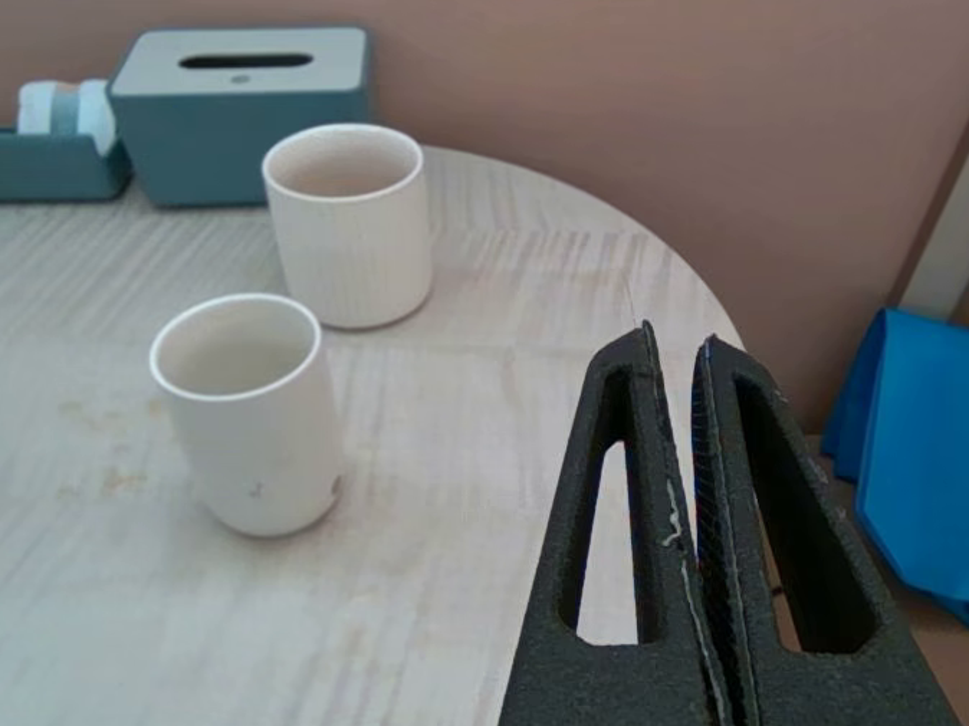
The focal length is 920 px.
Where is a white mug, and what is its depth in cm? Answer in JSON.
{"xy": [236, 354], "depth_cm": 43.2}
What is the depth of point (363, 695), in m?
0.382
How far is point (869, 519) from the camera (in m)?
0.744
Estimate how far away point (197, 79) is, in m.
0.612
